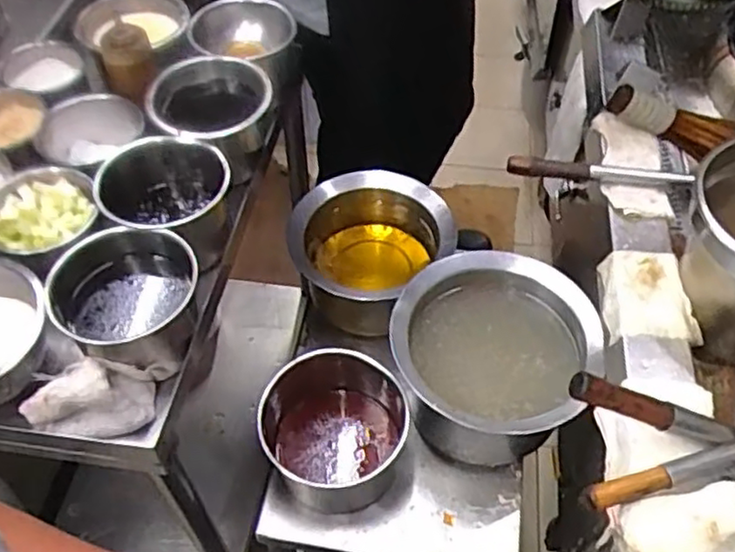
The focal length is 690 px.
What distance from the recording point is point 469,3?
4.348ft

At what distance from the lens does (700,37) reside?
4.241 ft

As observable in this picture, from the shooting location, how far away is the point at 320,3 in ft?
3.566

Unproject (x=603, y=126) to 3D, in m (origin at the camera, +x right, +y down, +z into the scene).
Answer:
(0.366, -0.231, 1.065)

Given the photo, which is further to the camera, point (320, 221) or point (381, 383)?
point (320, 221)

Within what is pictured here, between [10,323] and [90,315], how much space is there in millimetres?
95

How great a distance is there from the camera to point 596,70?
1166mm

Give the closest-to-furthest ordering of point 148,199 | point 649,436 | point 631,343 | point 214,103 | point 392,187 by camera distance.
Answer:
point 649,436 → point 631,343 → point 148,199 → point 214,103 → point 392,187

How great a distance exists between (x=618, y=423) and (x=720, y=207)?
1.070 ft

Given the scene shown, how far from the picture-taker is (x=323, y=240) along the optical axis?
1225mm

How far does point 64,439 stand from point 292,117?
24.46 inches

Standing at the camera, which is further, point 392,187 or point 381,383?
point 392,187

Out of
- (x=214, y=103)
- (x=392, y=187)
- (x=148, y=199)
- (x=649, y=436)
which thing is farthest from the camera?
(x=392, y=187)

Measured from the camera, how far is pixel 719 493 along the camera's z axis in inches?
25.05

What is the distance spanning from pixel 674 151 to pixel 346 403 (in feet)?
2.122

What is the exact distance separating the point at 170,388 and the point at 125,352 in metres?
0.077

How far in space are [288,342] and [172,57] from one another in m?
0.751

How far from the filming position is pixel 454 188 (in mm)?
2102

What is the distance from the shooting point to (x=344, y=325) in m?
1.161

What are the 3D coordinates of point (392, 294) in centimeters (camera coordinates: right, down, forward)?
(3.7, 2.7, 100.9)

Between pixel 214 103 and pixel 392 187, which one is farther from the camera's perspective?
pixel 392 187

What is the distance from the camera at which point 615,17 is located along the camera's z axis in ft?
3.737

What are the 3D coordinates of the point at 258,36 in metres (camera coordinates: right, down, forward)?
(-0.166, -0.365, 1.045)
